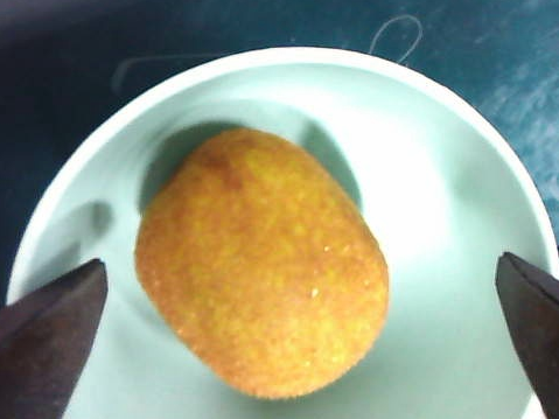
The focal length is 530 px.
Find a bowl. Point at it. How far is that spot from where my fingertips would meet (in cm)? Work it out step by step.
Where the fingertips would meet: pixel (308, 270), depth: about 12.3 cm
Bowl: pixel (444, 194), depth: about 15.7 cm
Forward = object depth - fingertip depth = 15.7 - 12.3 = 3.4 cm
Right of the fingertips: about 4.1 cm
Down from the fingertips: about -1.4 cm
Total distance = sqrt(forward^2 + right^2 + down^2) = sqrt(3.4^2 + 4.1^2 + (-1.4)^2) = 5.5 cm
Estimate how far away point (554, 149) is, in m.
0.185
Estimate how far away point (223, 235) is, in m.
0.126
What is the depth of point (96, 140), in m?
0.107
